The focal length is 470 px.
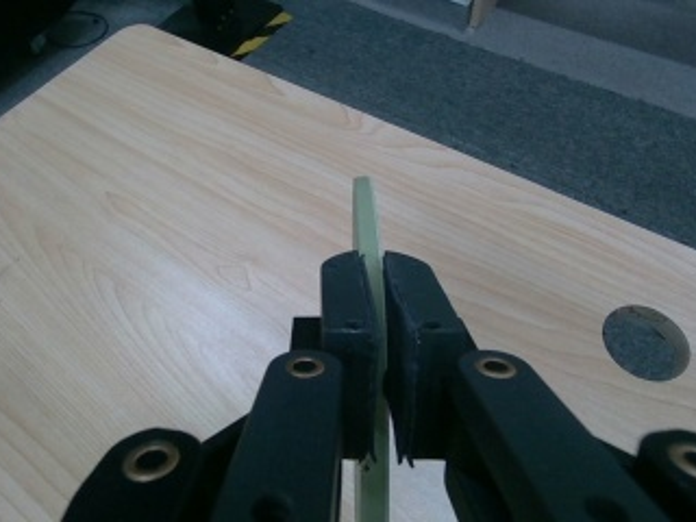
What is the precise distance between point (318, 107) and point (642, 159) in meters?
1.028

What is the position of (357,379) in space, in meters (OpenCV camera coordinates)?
(0.002, 0.020, 0.078)

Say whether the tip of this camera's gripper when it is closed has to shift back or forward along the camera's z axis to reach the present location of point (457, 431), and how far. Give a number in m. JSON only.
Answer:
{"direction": "back", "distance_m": 0.038}

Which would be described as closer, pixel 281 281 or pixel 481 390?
pixel 481 390

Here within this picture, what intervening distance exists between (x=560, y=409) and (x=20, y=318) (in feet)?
1.190

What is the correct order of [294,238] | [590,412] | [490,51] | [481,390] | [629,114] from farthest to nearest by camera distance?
1. [490,51]
2. [629,114]
3. [294,238]
4. [590,412]
5. [481,390]

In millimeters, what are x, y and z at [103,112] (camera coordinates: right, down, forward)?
(-225, -137, 424)

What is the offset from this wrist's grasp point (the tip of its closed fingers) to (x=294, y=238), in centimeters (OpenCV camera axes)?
(-4.4, -2.3, 23.3)

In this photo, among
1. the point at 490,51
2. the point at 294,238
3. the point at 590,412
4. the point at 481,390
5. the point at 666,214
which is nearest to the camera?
the point at 481,390

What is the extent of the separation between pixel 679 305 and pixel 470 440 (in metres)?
0.310

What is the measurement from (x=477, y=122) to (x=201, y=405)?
1.115 metres

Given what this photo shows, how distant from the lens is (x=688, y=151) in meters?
1.147

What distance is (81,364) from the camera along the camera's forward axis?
0.300 m

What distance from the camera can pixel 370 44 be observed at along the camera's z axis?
139.7 cm

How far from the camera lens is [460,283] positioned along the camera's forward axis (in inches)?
12.70

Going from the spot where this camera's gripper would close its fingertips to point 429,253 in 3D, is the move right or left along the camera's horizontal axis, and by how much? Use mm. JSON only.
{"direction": "right", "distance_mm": 53}

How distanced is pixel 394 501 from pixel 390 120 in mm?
1100

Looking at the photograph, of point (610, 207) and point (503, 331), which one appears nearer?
point (503, 331)

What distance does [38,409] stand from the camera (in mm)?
286

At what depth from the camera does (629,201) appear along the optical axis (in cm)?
108.0

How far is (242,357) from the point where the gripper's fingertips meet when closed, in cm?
20.9

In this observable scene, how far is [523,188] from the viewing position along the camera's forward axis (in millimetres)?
363

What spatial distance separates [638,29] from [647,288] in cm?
141.4

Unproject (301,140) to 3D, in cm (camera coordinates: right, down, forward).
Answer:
(-4.0, -10.1, 39.6)

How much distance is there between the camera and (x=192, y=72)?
447 millimetres

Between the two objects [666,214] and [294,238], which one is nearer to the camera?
[294,238]

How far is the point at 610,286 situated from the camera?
319 mm
